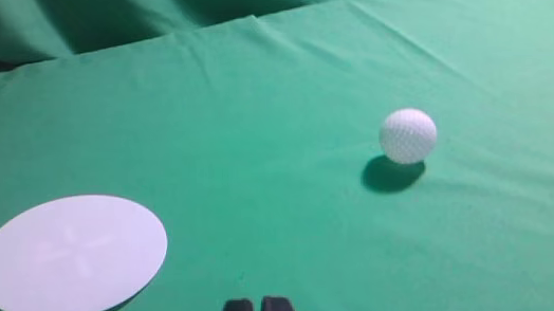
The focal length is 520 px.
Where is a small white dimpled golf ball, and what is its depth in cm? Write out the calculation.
Position in the image: (408, 136)
Edges: (380, 135), (436, 135)
Apparent size = 436 - 380 = 56 px
Actual size ≈ 3.8 cm
Distance = focal length · actual size / apparent size = 520 · 3.8 / 56 = 35.3 cm
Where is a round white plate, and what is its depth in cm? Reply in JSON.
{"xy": [76, 255], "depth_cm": 34.4}
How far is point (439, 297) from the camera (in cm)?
28.8
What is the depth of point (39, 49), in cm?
66.3
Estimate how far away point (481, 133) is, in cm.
40.8
